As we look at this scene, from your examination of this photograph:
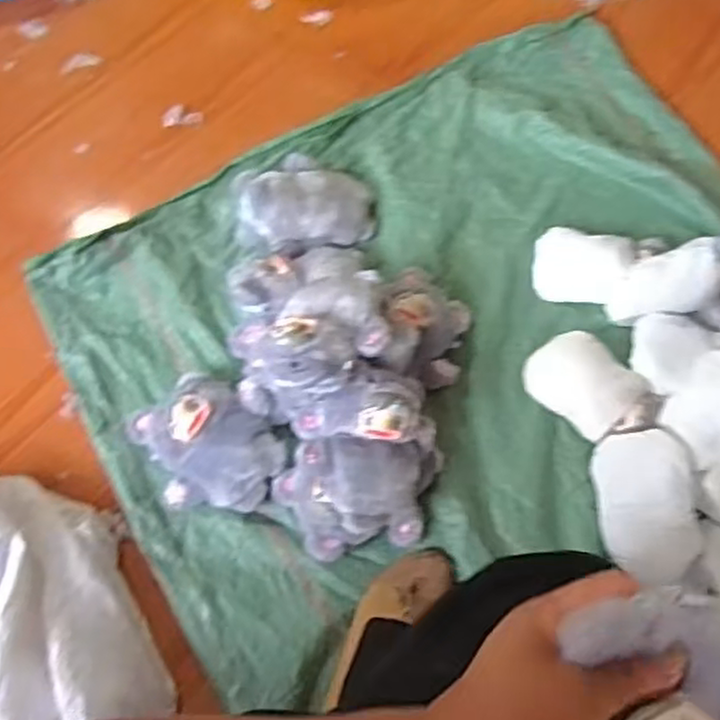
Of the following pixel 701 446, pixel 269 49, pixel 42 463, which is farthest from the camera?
pixel 269 49

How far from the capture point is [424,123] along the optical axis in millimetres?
1118

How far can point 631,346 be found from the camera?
36.35 inches

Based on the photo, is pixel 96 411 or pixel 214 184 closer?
pixel 96 411

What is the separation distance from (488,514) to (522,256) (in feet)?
1.232

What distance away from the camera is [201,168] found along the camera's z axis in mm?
1225

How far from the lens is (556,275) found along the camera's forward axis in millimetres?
990

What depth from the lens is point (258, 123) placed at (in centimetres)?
123.6

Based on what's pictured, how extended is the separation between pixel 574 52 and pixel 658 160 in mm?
246

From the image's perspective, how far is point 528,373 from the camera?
0.944 m

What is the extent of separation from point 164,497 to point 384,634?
32.1 cm

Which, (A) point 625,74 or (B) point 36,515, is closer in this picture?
(B) point 36,515

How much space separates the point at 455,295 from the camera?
1.015 m

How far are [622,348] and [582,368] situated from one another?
63 millimetres

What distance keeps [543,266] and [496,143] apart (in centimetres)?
23.6

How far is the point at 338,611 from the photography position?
846 millimetres

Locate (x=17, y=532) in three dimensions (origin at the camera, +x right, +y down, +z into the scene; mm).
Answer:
(-396, 199, 842)

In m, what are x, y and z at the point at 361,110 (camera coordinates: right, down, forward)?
(0.002, -0.403, 1.132)

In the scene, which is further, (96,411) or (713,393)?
(96,411)

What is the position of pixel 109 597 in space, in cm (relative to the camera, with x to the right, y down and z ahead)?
(-28.4, 27.0, 82.7)

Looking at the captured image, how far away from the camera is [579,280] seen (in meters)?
0.983

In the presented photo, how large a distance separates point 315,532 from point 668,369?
481 mm

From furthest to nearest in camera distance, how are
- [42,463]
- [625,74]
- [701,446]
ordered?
[625,74] → [42,463] → [701,446]
